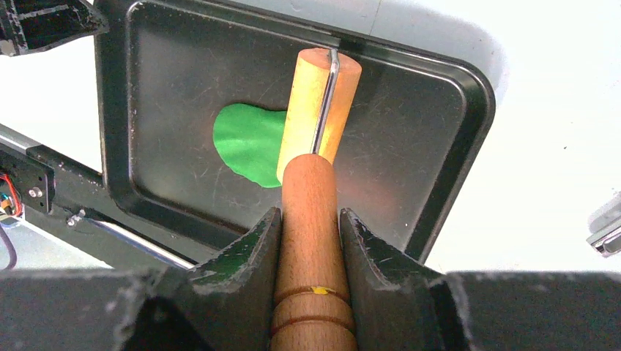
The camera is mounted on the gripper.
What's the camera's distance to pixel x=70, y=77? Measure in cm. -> It's 33.6 centimetres away.
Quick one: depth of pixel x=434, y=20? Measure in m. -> It's roughly 0.231 metres from the lens.
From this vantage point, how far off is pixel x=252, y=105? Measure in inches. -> Looks like 11.5 inches.
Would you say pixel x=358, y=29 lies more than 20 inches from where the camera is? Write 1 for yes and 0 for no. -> 0
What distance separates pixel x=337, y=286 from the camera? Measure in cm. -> Looks like 10.3 centimetres.
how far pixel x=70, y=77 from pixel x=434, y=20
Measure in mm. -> About 367 millimetres apart.
